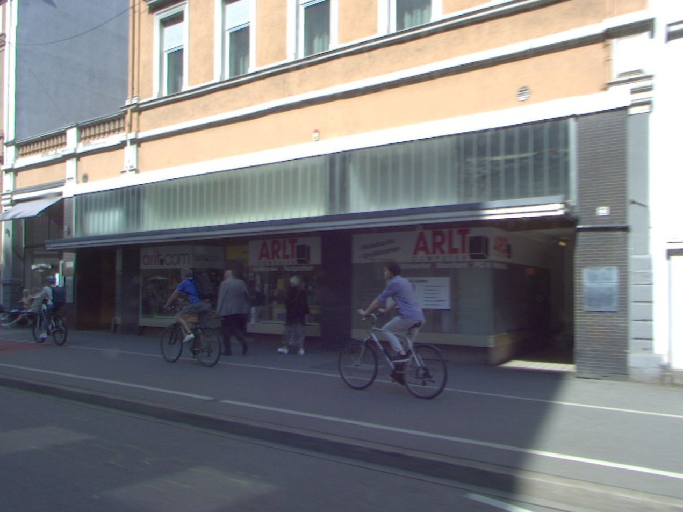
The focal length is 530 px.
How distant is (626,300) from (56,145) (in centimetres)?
1843

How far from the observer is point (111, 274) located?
60.3 ft

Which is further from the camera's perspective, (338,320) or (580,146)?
(338,320)

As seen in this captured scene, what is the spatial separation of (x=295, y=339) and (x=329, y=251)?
199 centimetres

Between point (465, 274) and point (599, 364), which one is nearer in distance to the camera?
point (599, 364)

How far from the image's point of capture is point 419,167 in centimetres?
1153

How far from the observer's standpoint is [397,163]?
39.1 ft

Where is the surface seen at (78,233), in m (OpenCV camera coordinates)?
(-8.35, -0.68, 17.45)

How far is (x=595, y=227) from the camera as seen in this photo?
854cm

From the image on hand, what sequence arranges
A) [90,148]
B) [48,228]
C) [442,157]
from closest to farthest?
[442,157] < [90,148] < [48,228]

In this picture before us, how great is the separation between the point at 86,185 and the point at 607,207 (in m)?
15.1

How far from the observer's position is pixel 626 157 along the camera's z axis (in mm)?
8357

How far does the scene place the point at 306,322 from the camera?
1138 centimetres

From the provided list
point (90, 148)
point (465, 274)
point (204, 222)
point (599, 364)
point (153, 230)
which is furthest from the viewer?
point (90, 148)

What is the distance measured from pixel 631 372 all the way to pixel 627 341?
0.47 meters

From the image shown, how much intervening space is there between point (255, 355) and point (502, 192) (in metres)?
6.01

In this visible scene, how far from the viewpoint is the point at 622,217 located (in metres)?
8.33

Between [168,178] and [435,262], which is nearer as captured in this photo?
[435,262]

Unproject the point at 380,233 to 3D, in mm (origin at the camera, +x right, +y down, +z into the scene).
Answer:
(832, -453, 11031)

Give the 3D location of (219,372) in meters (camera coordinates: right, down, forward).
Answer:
(-2.10, 1.94, 9.25)

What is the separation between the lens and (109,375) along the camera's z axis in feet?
29.5

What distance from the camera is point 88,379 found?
8662 mm

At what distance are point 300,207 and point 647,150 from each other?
7761 millimetres
